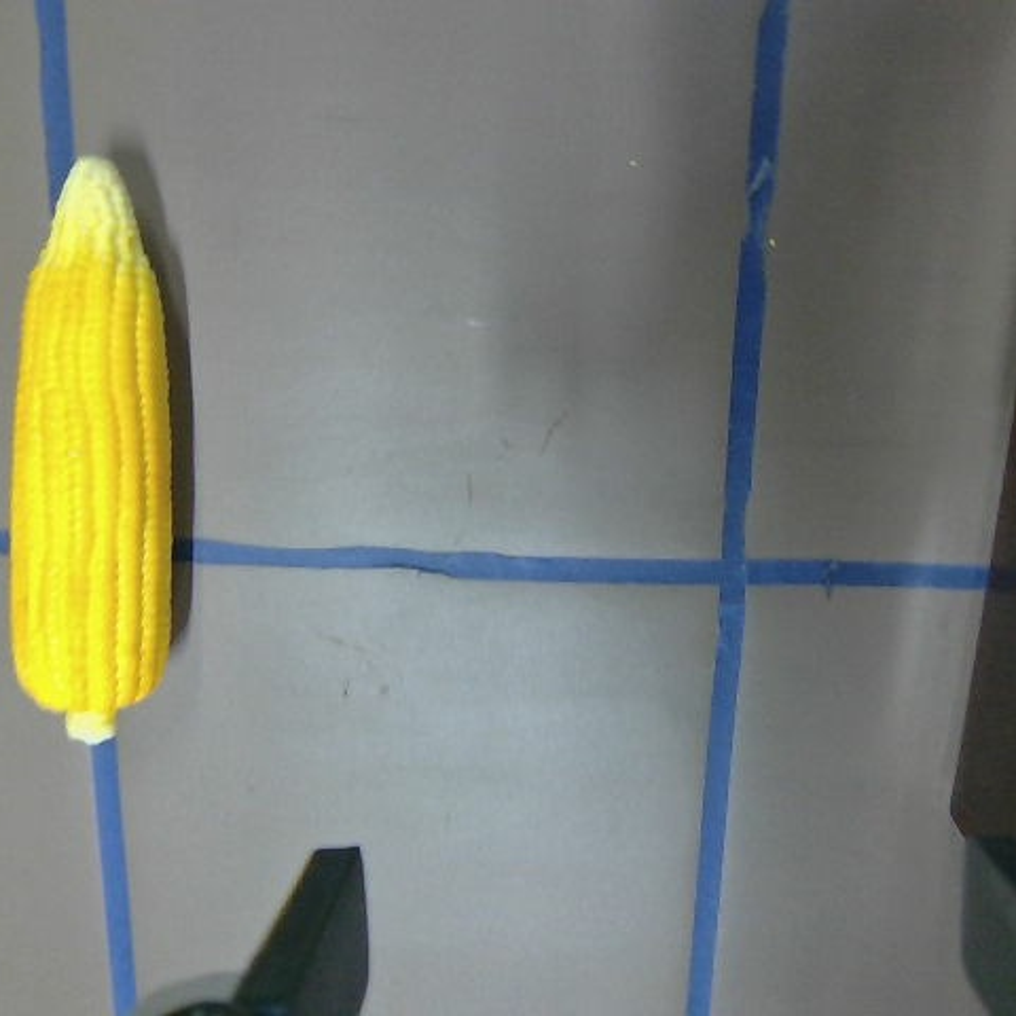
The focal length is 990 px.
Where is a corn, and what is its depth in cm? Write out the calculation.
Pixel: (94, 418)
Opposite edges: (91, 159), (91, 741)
Apparent size = 741 − 159 = 582 px
True size ≈ 20.2 cm
Depth = focal length × true size ÷ apparent size = 990 × 20.2 ÷ 582 = 34.4 cm
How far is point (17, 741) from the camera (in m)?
0.39
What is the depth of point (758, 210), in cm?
33.6
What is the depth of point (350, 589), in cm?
37.5
